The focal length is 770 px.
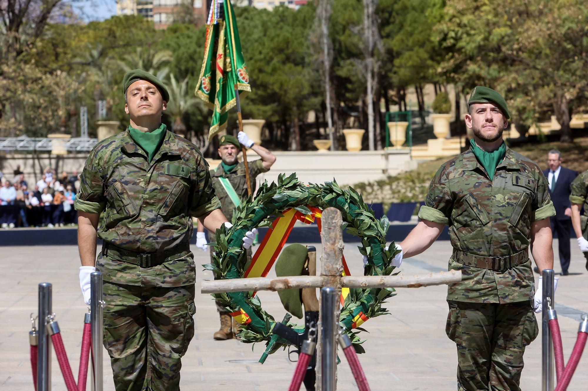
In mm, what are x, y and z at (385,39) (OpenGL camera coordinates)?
(5689, 9679, -48000)

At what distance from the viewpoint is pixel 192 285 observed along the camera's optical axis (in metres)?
4.46

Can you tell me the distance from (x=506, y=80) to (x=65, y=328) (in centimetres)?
2099

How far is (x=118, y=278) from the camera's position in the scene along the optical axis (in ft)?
14.1

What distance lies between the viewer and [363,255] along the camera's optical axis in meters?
4.58

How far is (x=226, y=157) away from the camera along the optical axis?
8445 mm

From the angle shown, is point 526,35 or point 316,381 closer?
point 316,381

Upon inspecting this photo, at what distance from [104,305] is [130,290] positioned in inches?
6.7

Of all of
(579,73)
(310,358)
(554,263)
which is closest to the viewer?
(310,358)

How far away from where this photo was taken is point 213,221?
184 inches

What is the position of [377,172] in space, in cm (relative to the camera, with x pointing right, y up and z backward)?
(356, 96, -3284)

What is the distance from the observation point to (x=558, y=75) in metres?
24.2

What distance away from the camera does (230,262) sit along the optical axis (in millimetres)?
4512

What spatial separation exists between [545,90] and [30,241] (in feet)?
52.9

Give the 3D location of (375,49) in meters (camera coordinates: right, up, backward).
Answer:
(4.99, 8.92, -47.25)

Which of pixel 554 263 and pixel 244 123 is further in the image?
pixel 244 123

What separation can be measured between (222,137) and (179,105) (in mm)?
36880

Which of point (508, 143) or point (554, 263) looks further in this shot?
point (508, 143)

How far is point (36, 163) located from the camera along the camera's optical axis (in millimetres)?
32562

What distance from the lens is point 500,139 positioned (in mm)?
4562

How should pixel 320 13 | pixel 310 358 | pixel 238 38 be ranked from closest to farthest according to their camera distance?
pixel 310 358 → pixel 238 38 → pixel 320 13

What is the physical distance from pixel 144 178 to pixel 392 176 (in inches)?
1093

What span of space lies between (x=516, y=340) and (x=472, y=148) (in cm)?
114
